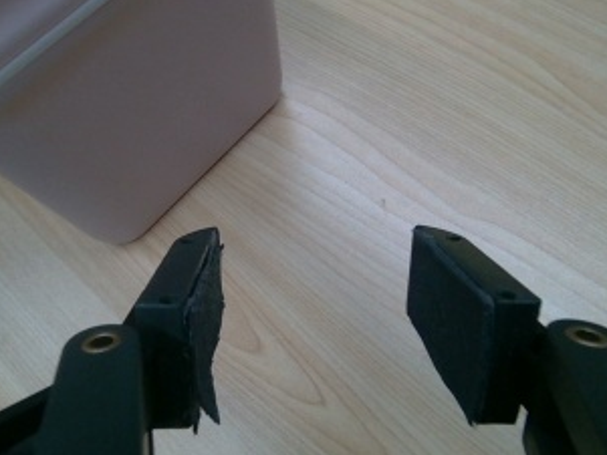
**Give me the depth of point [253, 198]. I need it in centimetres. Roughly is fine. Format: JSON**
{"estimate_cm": 25}

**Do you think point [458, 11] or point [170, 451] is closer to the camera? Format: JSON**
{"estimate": "point [170, 451]"}

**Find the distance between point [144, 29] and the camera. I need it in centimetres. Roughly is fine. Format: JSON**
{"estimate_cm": 16}

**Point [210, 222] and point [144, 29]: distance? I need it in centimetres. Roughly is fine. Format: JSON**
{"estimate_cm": 11}

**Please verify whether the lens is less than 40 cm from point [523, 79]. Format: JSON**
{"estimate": true}

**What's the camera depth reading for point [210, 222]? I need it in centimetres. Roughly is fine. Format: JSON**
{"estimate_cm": 24}

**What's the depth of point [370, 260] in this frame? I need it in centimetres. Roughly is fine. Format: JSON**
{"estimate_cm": 23}

